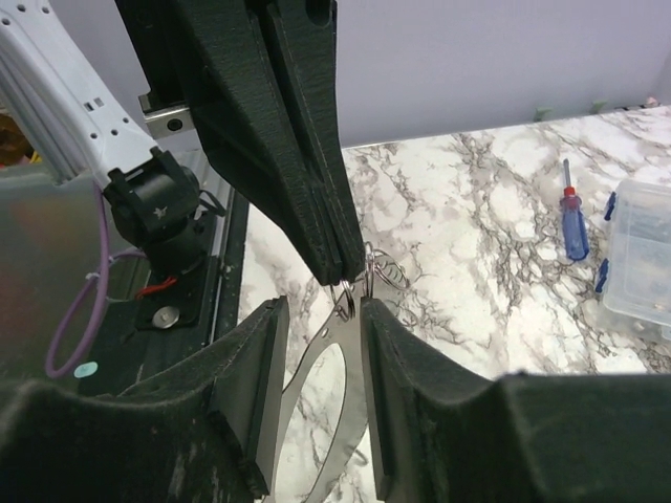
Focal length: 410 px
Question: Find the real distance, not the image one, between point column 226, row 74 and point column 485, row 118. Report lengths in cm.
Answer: Around 71.4 centimetres.

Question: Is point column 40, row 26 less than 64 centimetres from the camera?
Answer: yes

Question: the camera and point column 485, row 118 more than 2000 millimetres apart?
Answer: no

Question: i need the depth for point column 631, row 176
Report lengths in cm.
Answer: Around 55.6 centimetres.

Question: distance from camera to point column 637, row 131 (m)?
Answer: I'd estimate 0.631 metres.

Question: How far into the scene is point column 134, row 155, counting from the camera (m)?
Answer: Around 0.403 metres.

